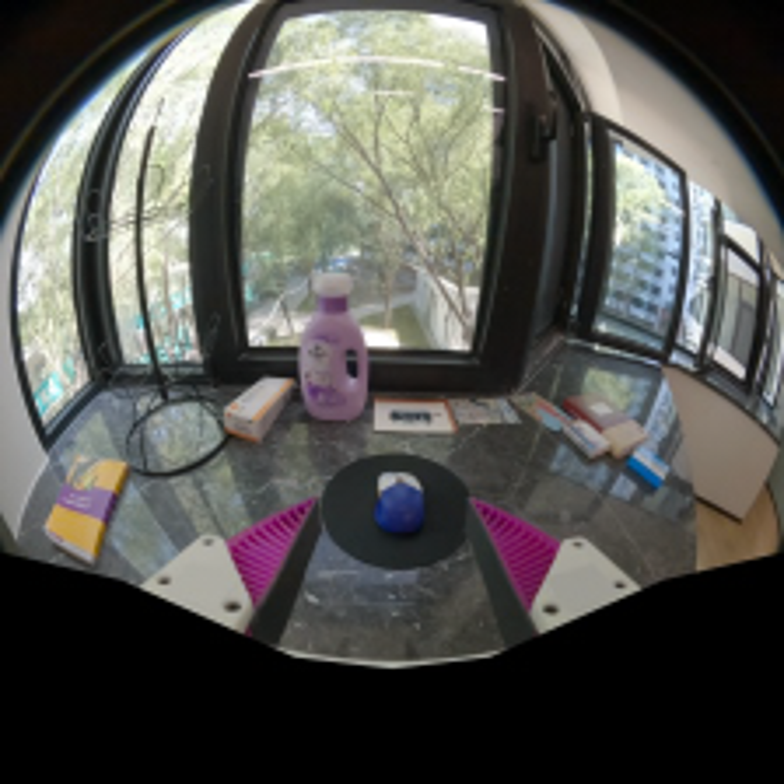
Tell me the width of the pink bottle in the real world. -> 104 millimeters
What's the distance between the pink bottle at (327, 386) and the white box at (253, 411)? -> 141 millimeters
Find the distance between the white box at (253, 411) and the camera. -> 502 millimeters
